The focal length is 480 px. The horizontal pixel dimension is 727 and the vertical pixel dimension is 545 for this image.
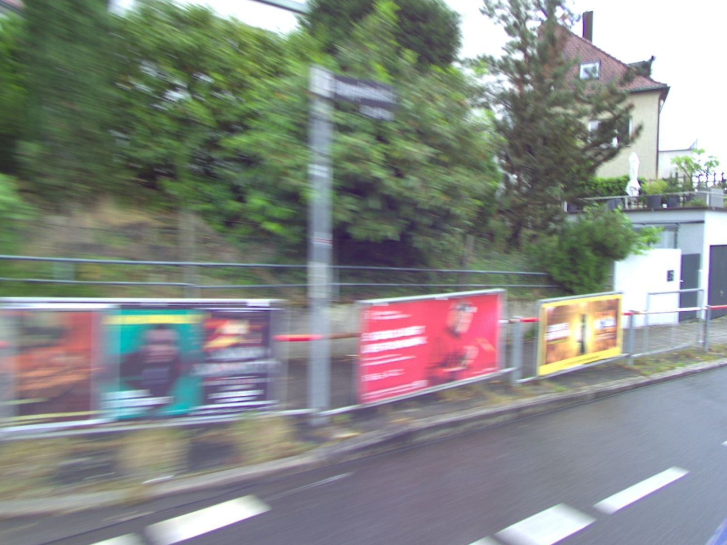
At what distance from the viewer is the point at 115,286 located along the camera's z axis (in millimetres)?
5403

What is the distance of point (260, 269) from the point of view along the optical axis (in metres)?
5.95

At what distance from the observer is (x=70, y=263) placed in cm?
523

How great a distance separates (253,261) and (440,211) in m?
2.56

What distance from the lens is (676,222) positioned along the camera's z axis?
11.4 metres

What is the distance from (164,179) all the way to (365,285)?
3218 mm

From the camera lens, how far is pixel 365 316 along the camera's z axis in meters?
4.16

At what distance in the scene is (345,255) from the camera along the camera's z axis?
7.04m

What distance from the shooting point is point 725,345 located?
8472 mm

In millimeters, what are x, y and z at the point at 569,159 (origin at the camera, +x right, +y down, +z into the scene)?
(3805, -1997, 8717)

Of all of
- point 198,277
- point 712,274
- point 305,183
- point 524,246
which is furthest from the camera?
point 712,274

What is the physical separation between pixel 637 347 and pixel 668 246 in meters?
4.53

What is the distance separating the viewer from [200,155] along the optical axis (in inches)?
305

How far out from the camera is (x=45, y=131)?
18.8ft

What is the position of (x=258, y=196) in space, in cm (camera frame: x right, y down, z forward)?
(-130, -91, 594)

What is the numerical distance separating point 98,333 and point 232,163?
14.0 feet

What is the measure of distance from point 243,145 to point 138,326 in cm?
325

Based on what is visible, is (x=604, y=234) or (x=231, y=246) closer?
(x=231, y=246)

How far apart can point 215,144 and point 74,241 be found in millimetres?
2617

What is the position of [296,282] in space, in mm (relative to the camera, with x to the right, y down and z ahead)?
(-843, 127, 6103)

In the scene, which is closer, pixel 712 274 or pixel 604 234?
pixel 604 234

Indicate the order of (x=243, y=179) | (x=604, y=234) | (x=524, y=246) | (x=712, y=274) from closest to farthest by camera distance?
1. (x=243, y=179)
2. (x=604, y=234)
3. (x=524, y=246)
4. (x=712, y=274)

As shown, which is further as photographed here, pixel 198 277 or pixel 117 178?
pixel 117 178
